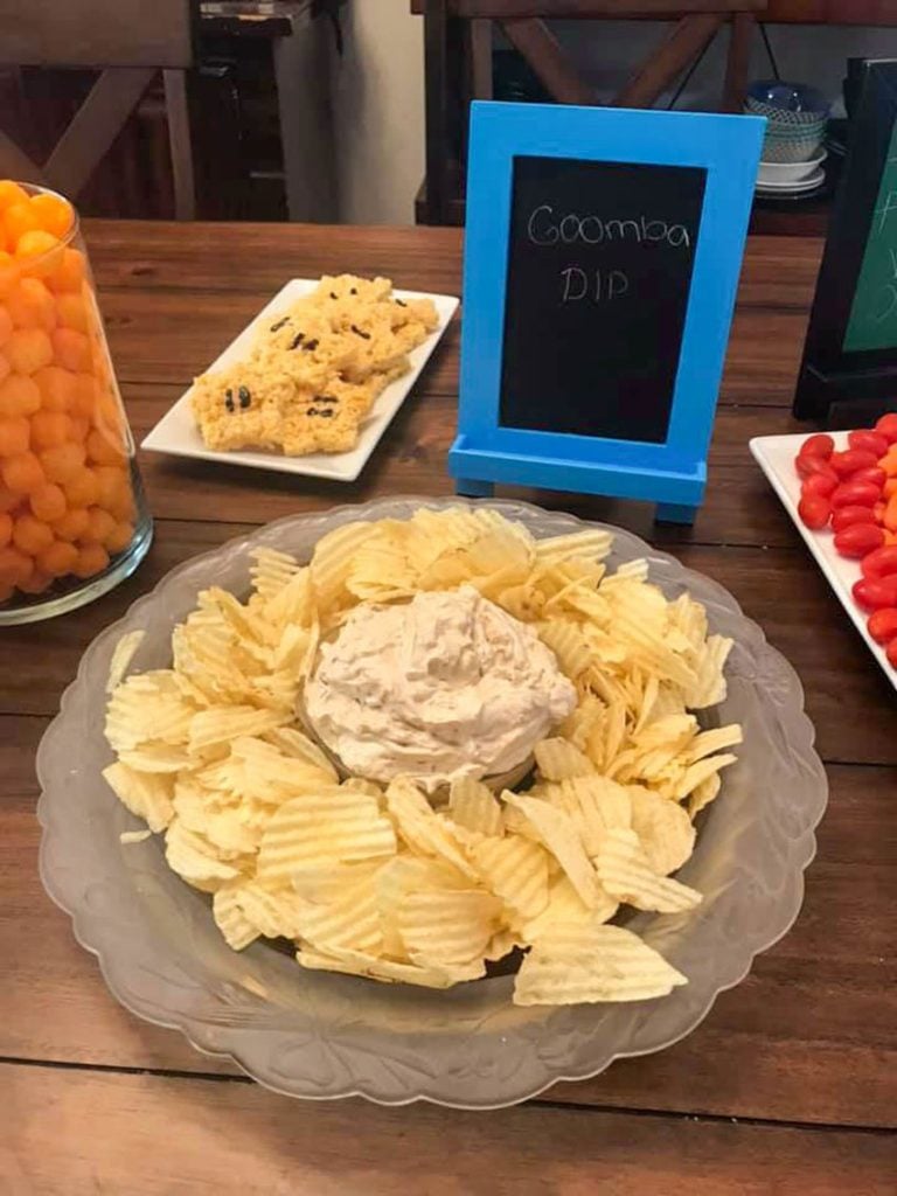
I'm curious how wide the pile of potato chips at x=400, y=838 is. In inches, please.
I'd say 10.3in.

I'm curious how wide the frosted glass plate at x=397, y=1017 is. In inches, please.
I'd say 12.2in.

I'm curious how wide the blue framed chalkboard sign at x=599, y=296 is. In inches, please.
I'd say 5.7in.

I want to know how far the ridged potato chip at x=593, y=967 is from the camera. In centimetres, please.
Depth: 70.8cm.

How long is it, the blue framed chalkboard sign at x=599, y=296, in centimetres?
About 21.1cm, I think.

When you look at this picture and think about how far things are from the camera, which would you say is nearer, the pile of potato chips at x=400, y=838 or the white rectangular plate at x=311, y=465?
The nearer one is the pile of potato chips.

